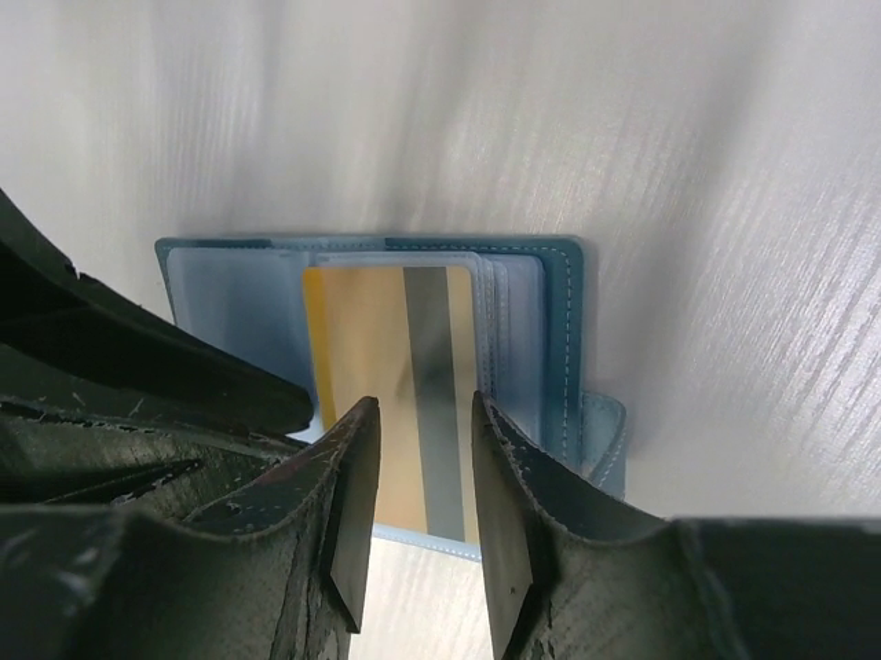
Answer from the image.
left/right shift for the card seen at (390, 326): 11 mm to the left
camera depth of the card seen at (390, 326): 157 mm
